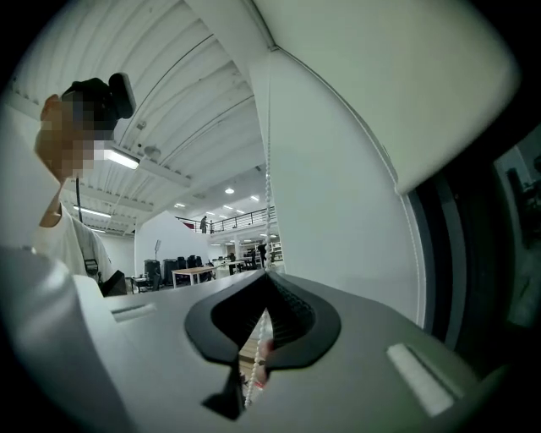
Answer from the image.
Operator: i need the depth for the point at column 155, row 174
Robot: about 1.52 meters
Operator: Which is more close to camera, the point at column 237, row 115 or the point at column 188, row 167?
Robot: the point at column 237, row 115
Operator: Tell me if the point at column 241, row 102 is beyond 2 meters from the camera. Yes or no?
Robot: no
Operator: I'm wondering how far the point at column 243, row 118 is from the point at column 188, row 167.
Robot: about 1.23 meters
